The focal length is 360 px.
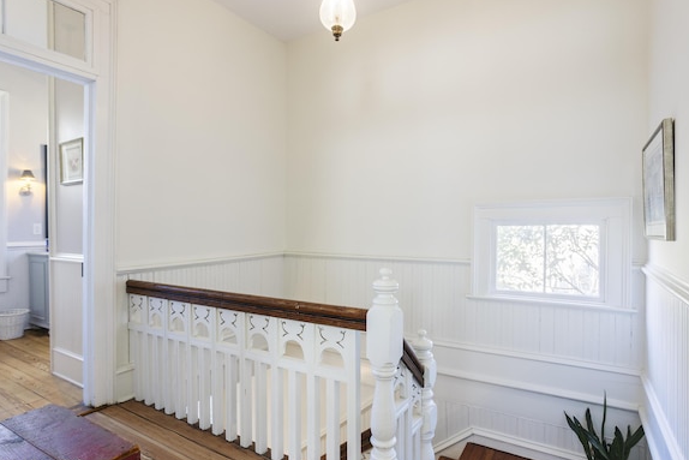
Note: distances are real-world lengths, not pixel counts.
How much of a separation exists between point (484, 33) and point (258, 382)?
304 cm

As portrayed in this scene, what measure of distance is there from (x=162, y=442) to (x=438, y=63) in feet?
10.9

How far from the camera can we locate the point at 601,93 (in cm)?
250

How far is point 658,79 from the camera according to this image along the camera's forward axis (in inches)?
80.9

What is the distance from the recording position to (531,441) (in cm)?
268

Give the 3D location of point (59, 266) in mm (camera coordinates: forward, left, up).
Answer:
(2887, 2175, -276)

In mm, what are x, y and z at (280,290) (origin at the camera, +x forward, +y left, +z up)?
(3966, 687, -649)

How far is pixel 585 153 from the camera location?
2.55 metres

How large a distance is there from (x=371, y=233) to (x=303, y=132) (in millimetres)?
1359

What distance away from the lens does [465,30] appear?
9.86 feet

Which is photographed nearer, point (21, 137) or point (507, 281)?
point (507, 281)

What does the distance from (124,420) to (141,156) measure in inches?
67.9

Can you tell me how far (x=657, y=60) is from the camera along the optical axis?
2.08 m

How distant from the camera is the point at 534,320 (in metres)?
2.70

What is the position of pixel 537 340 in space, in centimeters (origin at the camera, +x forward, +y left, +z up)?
(269, -146, -84)

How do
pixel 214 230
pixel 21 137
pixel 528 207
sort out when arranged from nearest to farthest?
pixel 528 207, pixel 214 230, pixel 21 137

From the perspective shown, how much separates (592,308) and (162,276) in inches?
123

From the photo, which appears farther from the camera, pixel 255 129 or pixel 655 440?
pixel 255 129

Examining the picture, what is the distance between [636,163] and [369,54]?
94.5 inches

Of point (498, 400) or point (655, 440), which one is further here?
point (498, 400)

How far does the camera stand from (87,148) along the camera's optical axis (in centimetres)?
243

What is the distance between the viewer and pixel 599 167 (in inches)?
98.5

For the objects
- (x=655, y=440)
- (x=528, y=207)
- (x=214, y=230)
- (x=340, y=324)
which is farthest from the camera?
(x=214, y=230)
